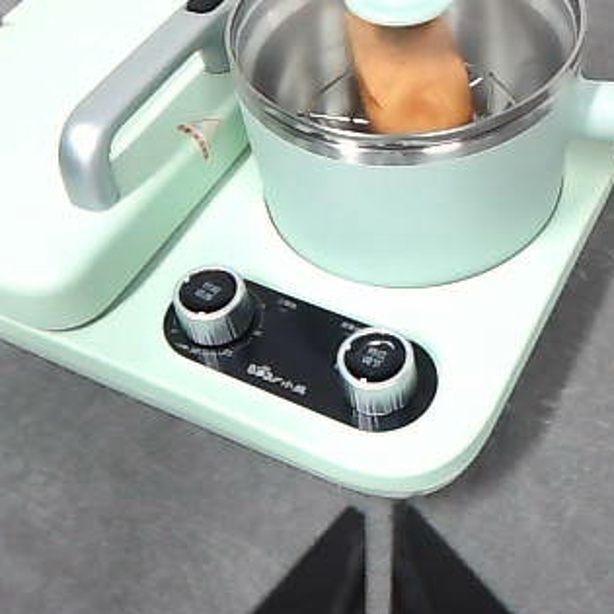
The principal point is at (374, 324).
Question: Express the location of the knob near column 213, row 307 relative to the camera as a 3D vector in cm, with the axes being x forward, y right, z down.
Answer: [38.8, -7.1, -0.8]

